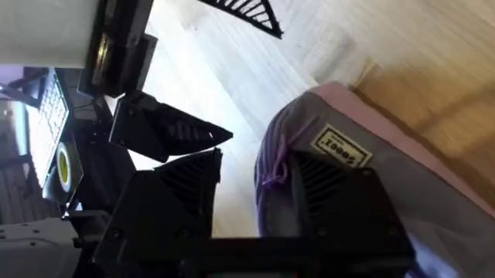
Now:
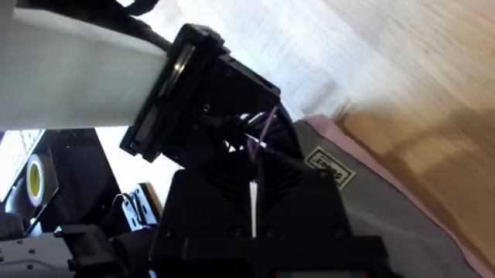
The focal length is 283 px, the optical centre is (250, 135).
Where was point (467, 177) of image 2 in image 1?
out of view
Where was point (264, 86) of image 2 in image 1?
moved
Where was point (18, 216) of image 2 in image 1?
[54, 201]
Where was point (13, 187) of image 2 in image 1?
[48, 174]
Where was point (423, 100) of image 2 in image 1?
[470, 51]
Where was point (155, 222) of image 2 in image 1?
hidden
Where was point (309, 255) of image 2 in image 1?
on the gripper
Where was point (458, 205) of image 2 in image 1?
out of view
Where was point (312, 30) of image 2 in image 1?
out of view
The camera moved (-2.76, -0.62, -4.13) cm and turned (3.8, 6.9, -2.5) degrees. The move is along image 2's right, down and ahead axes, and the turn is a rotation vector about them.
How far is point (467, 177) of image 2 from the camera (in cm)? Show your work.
Match in image 1: out of view, so can't triangulate
Depth by eye ≈ 22.5 cm
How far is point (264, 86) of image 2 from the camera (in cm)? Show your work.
Match in image 1: it moved, so can't triangulate
Depth by eye ≈ 19.1 cm
